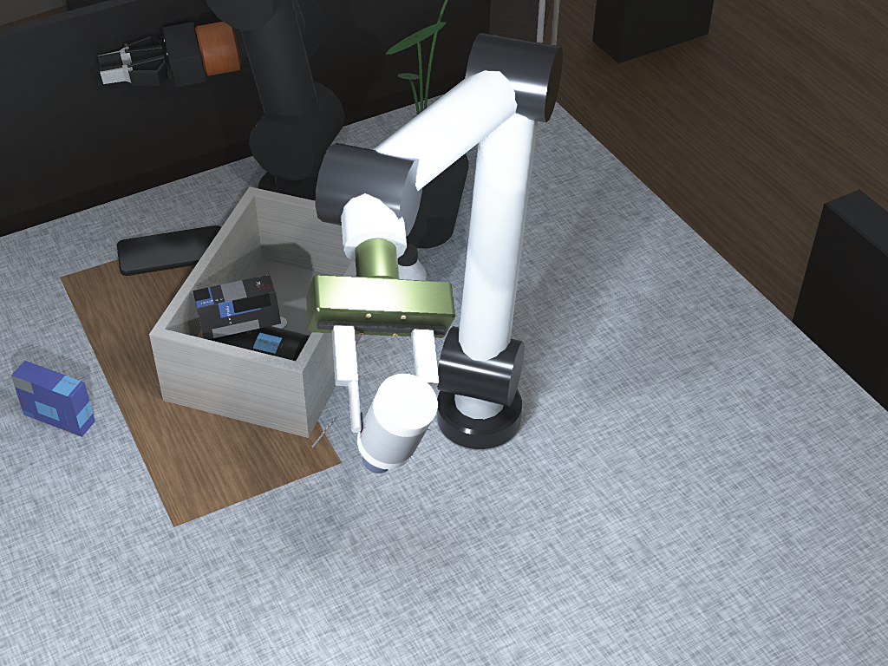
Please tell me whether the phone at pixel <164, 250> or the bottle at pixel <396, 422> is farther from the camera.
The phone.
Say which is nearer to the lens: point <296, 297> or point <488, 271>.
Point <488, 271>.
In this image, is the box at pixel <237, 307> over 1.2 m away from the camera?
Yep.
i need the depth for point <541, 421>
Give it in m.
1.68 m.
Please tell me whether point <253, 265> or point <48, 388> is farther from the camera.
Point <253, 265>.
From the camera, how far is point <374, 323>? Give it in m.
1.27 m.
